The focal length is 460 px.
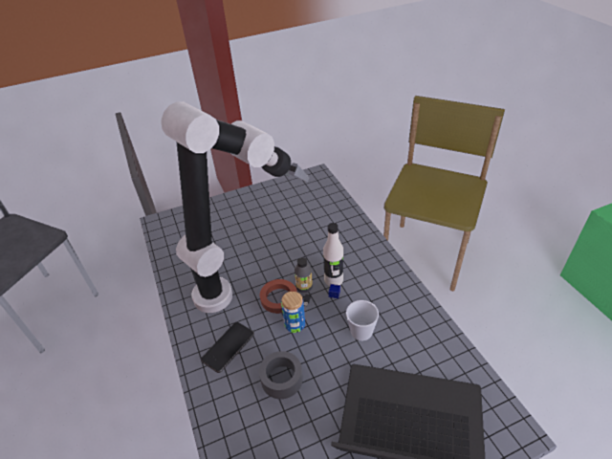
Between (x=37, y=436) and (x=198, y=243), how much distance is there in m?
1.413

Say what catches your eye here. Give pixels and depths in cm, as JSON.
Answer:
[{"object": "phone", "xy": [227, 347], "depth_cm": 129.1}, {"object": "laptop", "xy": [410, 416], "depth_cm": 111.7}, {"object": "bottle", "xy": [303, 275], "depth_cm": 137.7}]

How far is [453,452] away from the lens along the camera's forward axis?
3.451ft

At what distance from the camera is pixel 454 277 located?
235.1 cm

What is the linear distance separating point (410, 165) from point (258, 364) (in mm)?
1576

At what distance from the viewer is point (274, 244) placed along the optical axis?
1.594 meters

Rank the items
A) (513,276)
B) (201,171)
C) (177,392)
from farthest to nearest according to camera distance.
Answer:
(513,276) → (177,392) → (201,171)

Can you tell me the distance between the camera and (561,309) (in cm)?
230.4

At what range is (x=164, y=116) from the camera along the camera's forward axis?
3.486 feet

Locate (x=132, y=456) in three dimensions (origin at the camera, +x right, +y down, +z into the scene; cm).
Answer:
(-71.2, 93.1, 188.7)

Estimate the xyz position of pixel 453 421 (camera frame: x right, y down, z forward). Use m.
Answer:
(0.355, 0.460, 1.104)

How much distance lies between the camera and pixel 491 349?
2160 millimetres

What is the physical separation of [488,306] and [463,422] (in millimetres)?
1358

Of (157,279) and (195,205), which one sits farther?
(157,279)

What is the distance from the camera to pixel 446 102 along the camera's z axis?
7.167 feet

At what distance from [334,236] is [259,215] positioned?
474mm

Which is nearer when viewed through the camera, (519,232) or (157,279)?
(157,279)

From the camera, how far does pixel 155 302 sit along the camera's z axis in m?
2.470
